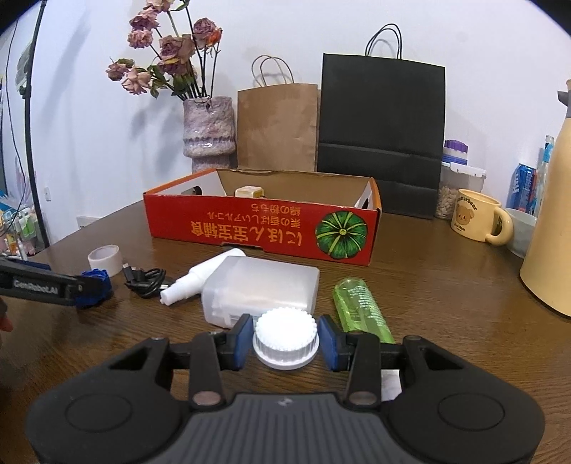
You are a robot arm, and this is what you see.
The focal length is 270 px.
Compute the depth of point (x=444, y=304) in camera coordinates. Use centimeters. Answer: 23.9 centimeters.
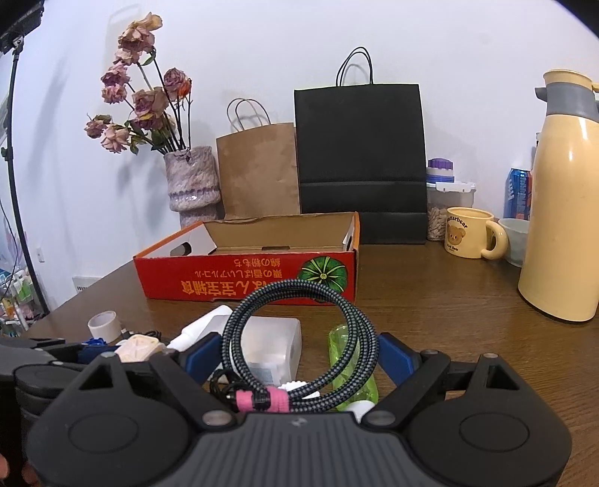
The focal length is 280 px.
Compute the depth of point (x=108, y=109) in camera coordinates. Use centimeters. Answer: 66.4 centimeters.
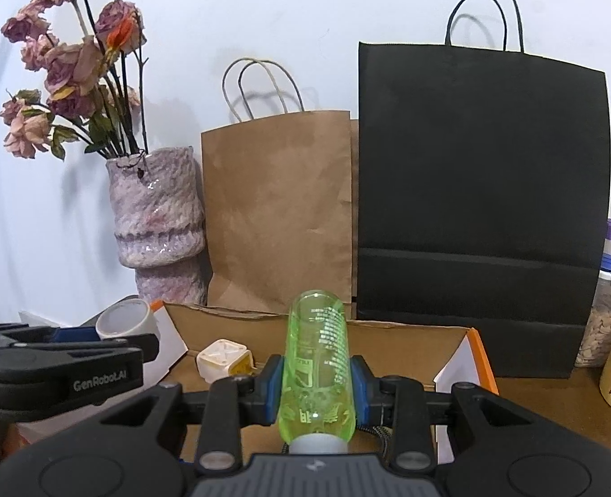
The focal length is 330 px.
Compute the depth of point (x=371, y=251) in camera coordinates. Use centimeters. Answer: 30.8 centimeters.
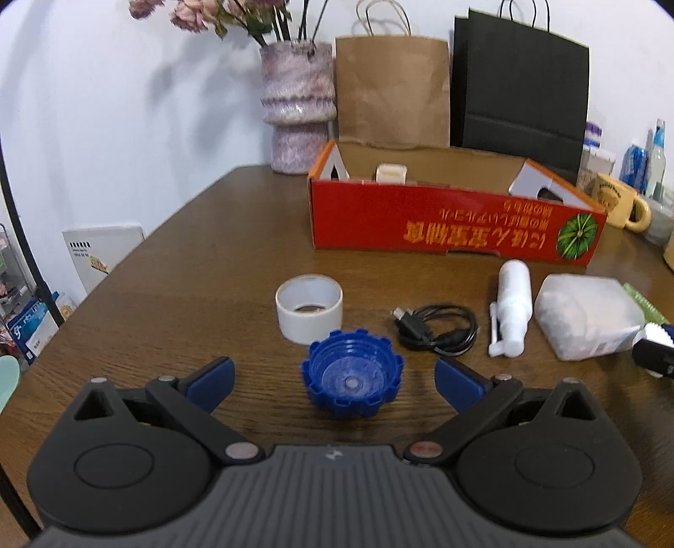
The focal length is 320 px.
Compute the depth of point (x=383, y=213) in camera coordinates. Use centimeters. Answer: 27.5 centimeters.
